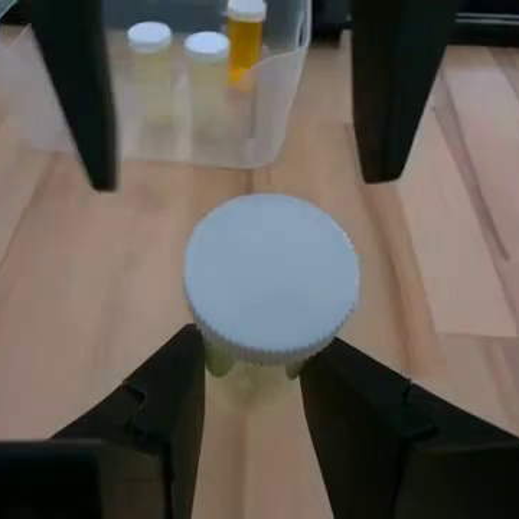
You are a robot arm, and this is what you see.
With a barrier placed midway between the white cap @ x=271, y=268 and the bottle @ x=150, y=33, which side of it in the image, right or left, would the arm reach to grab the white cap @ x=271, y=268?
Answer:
right
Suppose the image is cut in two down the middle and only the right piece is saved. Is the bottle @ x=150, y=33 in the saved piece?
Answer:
no
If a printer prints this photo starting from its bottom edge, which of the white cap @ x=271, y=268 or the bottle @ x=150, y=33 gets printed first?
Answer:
the white cap
